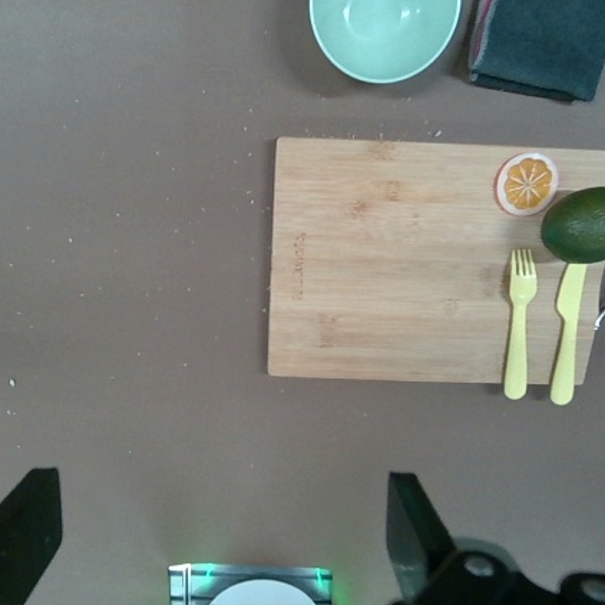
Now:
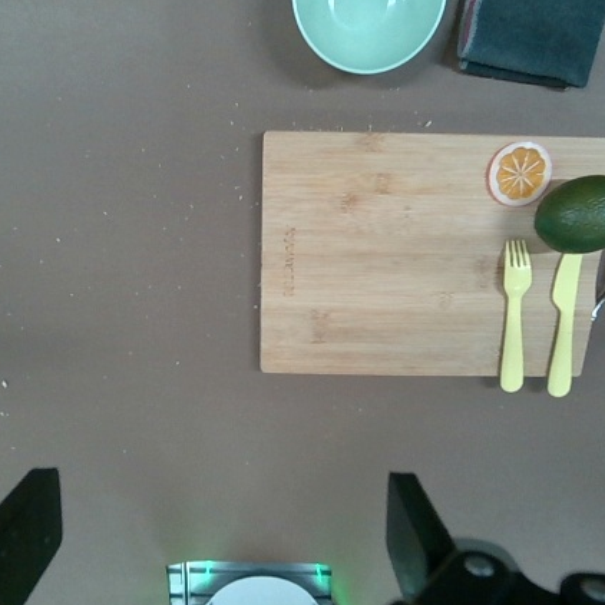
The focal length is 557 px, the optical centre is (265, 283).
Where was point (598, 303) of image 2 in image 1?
[601, 312]
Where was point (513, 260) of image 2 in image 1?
[519, 268]
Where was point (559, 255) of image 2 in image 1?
[564, 265]
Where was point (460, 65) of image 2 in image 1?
[471, 76]
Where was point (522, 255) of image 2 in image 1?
[528, 264]
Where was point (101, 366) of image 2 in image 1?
[108, 366]
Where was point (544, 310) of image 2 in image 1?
[548, 318]
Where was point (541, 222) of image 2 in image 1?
[547, 232]
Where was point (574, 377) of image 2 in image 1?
[576, 386]
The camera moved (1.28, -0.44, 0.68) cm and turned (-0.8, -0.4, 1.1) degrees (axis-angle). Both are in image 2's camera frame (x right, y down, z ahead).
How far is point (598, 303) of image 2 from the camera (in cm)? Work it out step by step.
Same point in image 1: (601, 312)
Lens distortion: small
With the camera's turn undone = (601, 312) rotated by (0.8, 0.4, -1.1) degrees = (607, 298)
Shift in x = 607 − 598 = 9 px, too small to triangulate
Depth ≈ 54.3 cm
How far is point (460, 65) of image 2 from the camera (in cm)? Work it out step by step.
Same point in image 1: (471, 76)
Lens distortion: small
With the camera's turn undone = (471, 76) rotated by (0.8, 0.4, -1.1) degrees = (472, 63)
Shift in x = 472 − 460 = 12 px
Pixels from centre = 472 − 265 = 207 px
Depth = (focal length × move right − pixels from centre × move ahead) ÷ shift = (557 × 1.28 − 207 × 0.68) ÷ 12 = (712.96 − 140.76) ÷ 12 = 572.2 ÷ 12 = 47.7 cm
